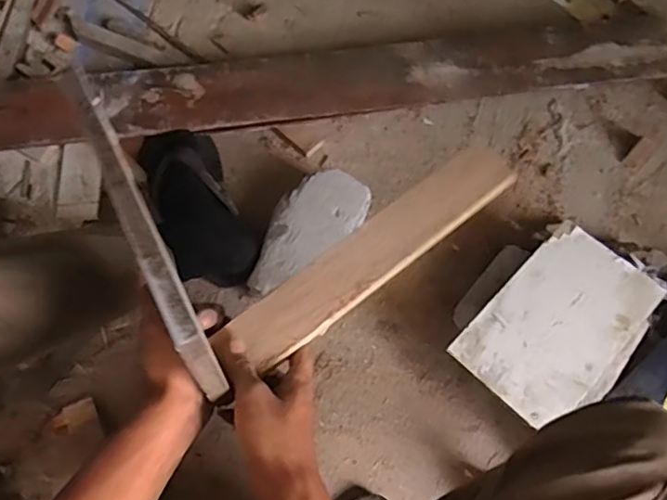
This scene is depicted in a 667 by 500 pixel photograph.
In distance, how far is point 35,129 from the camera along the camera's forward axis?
0.86 metres

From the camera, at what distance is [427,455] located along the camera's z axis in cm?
72.8

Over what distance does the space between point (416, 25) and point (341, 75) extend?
0.641 ft

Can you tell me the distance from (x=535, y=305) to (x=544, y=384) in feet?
0.32

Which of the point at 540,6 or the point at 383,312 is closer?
the point at 383,312

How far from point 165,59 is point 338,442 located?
0.66 meters

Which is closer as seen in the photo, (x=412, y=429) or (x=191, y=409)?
(x=191, y=409)

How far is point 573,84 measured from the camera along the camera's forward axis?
3.016 ft

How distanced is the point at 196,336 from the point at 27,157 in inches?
25.94

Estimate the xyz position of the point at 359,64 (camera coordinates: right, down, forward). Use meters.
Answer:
(0.041, -0.286, 0.898)

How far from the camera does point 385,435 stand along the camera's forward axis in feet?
2.41

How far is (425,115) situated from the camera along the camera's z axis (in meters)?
0.92

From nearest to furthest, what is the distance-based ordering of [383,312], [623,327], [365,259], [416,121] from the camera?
[365,259] < [623,327] < [383,312] < [416,121]

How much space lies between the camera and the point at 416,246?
530mm

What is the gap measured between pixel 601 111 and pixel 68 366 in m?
0.87

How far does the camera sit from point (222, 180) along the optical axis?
840 mm

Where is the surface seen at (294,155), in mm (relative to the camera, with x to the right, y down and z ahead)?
(-60, -144, 887)

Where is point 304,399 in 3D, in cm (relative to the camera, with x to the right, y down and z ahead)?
(-2.3, 11.6, 45.2)

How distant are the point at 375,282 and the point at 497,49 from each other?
0.60 meters

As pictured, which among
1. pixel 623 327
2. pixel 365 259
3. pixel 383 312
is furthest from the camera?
pixel 383 312

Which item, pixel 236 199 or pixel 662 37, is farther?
pixel 662 37

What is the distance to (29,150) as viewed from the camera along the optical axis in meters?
0.85

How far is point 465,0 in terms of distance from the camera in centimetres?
100.5
